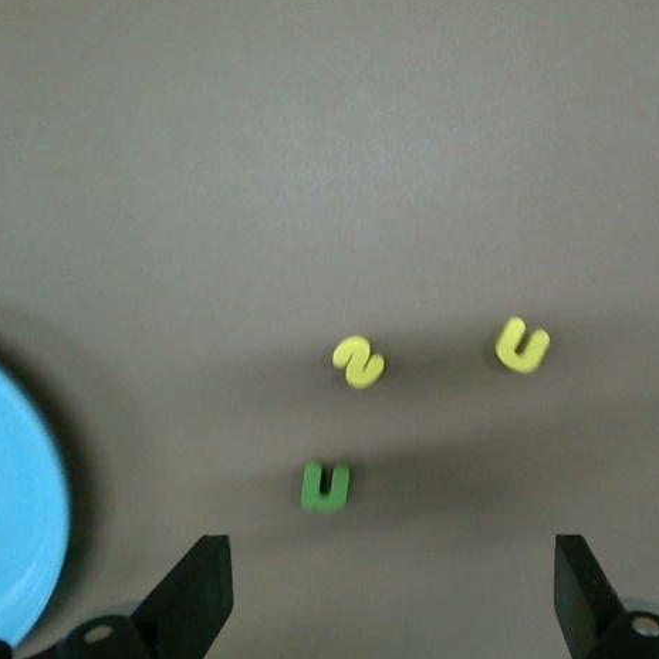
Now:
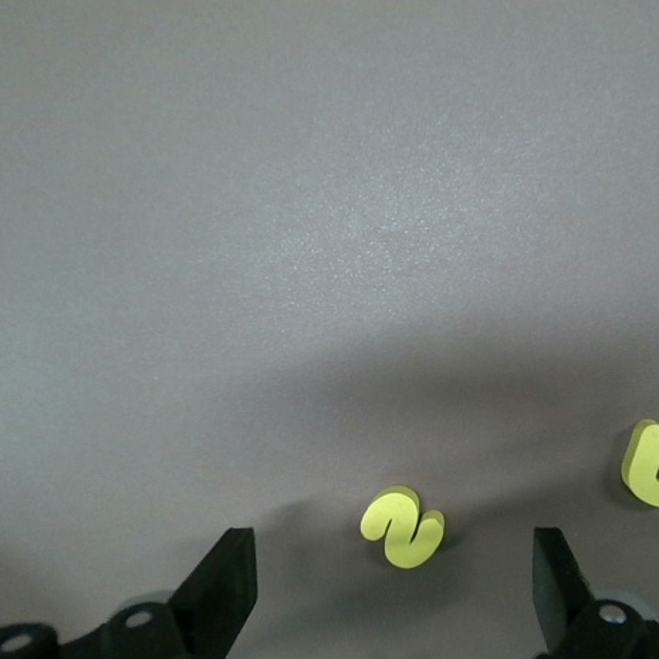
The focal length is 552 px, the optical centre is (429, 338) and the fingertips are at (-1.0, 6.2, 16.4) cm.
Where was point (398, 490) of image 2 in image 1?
[358, 337]
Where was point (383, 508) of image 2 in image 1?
[347, 344]
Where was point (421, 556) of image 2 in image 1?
[370, 380]
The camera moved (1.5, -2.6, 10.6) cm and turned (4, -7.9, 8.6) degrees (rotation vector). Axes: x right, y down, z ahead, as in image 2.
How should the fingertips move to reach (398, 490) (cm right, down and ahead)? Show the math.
Match in image 1: (358, 337)
Lens distortion: small
With the camera's turn undone = (358, 337) rotated by (-4, 7.9, -8.6) degrees = (438, 380)
Disparity in y = 380 - 490 = -110 px
Pixels from centre = 380 - 338 = 42 px
Depth = (focal length * move down - pixels from centre * move ahead) / disparity = (552 * (-2.6) - 42 * 10.6) / (-110) = (-1435.2 - 445.2) / (-110) = -1880.4 / (-110) = 17.1 cm
Right of the camera = (x - centre x) * depth / focal length = (398 - 429) * 17.1 / 552 = -1.0 cm
Down from the camera = (y - centre y) * depth / focal length = (490 - 338) * 17.1 / 552 = 4.7 cm
Offset = (right, down, depth) - fingertips = (-1.0, 4.7, 17.1) - (-1.0, 6.2, 16.4) = (0.0, -1.5, 0.7) cm
Between the fingers? maybe
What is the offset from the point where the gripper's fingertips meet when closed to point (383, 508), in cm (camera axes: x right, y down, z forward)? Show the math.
Match in image 1: (347, 344)
Lens distortion: small
With the camera's turn undone = (347, 344) rotated by (-4, 7.9, -8.6) degrees = (428, 389)
Disparity in y = 389 - 508 = -119 px
Pixels from centre = 389 - 338 = 51 px
Depth = (focal length * move down - pixels from centre * move ahead) / disparity = (552 * (-2.6) - 51 * 10.6) / (-119) = (-1435.2 - 540.6) / (-119) = -1975.8 / (-119) = 16.6 cm
Right of the camera = (x - centre x) * depth / focal length = (383 - 429) * 16.6 / 552 = -1.4 cm
Down from the camera = (y - centre y) * depth / focal length = (508 - 338) * 16.6 / 552 = 5.1 cm
Offset = (right, down, depth) - fingertips = (-1.4, 5.1, 16.6) - (-1.0, 6.2, 16.4) = (-0.4, -1.1, 0.2) cm
Between the fingers? maybe
